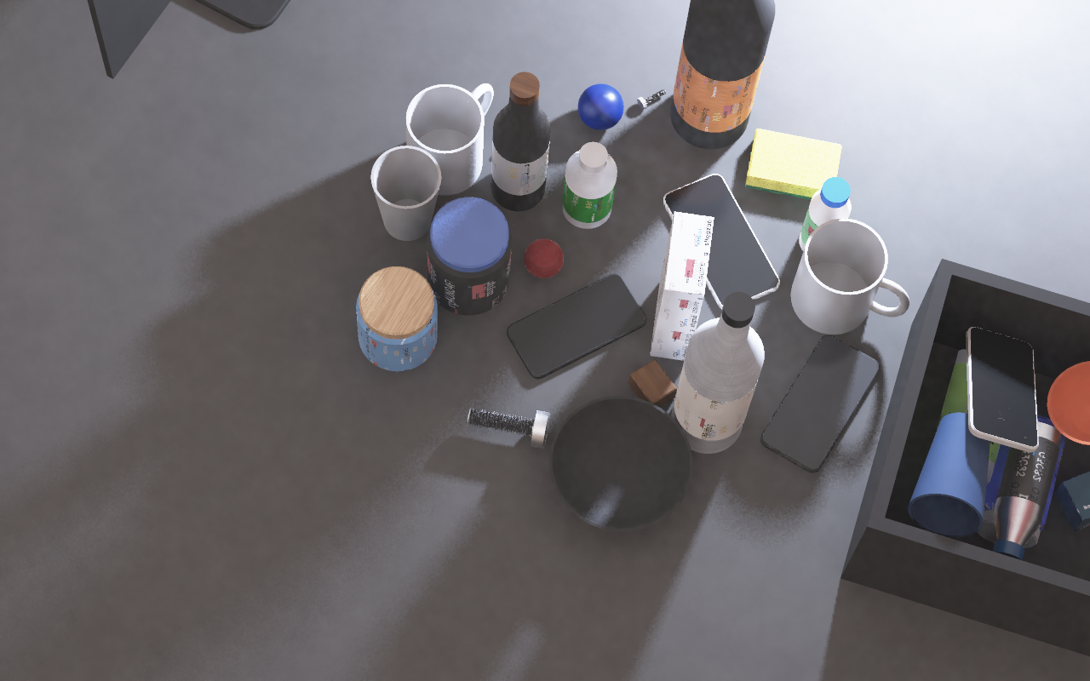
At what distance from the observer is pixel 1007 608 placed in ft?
7.928

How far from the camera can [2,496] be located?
248.9 centimetres

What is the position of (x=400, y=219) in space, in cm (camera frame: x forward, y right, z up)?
(255.2, -15.2, 12.8)

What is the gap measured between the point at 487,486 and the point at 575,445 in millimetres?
101

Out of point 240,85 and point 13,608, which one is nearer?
point 13,608

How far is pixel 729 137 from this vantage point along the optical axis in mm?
2659

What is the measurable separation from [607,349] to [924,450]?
13.80 inches

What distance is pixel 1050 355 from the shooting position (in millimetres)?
2536

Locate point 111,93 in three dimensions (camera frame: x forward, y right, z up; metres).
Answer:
(2.673, -0.479, 0.273)

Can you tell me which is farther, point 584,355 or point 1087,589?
point 584,355

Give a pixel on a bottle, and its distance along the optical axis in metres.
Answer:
(1024, 492), 2.405 metres

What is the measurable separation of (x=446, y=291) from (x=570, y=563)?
314mm

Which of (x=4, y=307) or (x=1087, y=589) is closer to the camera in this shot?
(x=1087, y=589)

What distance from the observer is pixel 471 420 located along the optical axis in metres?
2.514

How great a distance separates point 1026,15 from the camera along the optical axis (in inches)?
108.59

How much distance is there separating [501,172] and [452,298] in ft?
0.475

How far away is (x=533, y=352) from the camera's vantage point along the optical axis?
2.565 meters

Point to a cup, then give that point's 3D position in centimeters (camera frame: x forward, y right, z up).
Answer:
[406, 191], at (261.9, -15.0, 16.2)

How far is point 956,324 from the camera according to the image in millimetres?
2540
